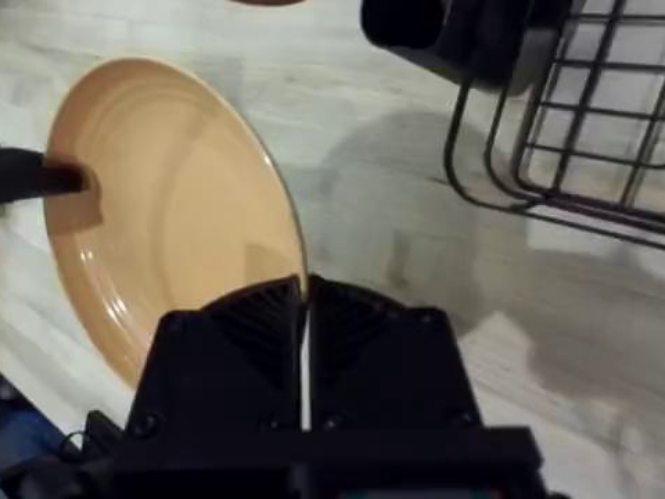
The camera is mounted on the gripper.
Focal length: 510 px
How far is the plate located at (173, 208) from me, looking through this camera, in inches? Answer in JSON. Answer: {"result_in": 8.9}
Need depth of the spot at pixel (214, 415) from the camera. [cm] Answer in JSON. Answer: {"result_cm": 12.9}
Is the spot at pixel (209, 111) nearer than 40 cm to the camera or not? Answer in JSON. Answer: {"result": true}
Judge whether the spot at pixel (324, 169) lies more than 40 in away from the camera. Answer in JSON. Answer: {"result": false}
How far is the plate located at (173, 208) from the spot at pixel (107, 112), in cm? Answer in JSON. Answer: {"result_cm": 5.1}
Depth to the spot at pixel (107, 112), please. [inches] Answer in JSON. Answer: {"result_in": 8.6}
